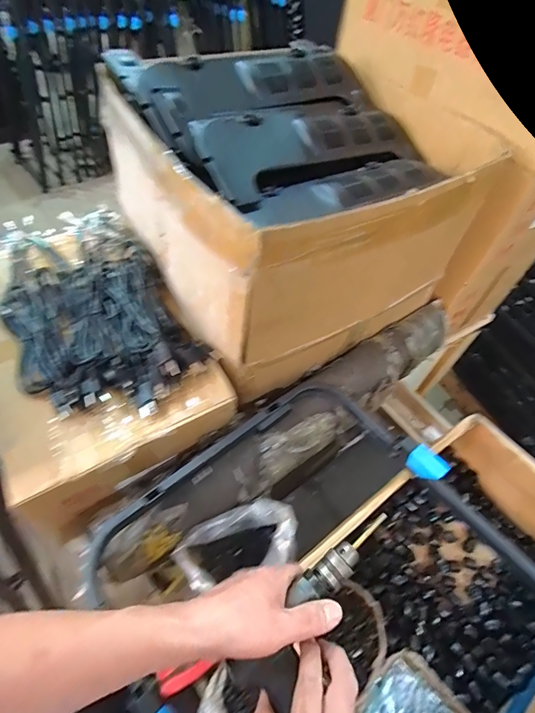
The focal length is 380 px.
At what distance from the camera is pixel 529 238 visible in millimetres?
850

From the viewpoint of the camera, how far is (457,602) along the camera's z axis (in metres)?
0.687

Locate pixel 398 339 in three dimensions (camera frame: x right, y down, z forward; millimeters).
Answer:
(279, -37, 823)

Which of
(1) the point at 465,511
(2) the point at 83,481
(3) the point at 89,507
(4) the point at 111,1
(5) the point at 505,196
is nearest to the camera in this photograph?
(2) the point at 83,481

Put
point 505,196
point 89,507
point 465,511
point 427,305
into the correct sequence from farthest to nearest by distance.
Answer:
point 427,305, point 465,511, point 505,196, point 89,507

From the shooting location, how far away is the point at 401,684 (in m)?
0.578

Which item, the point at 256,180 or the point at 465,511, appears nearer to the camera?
the point at 256,180

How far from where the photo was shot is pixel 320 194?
2.084ft

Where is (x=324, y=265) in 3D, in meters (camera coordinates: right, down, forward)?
(0.080, -0.126, 0.536)

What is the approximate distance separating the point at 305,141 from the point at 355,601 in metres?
0.780

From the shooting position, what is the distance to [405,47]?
0.748 meters

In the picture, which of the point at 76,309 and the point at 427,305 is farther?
the point at 427,305

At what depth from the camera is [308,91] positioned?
0.767 m

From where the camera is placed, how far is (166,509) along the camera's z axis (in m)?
0.585

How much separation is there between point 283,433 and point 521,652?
52.0cm

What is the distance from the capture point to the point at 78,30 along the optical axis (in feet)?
6.532

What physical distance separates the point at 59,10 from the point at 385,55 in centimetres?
213.7

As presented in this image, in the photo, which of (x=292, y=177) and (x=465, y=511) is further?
(x=465, y=511)

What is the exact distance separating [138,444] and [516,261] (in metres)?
0.925

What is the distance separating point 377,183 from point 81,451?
0.650m

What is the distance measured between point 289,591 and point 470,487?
0.545 metres

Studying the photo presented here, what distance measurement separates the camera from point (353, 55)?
33.25 inches

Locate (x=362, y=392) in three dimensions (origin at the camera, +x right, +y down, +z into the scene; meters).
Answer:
(0.180, 0.068, 0.732)
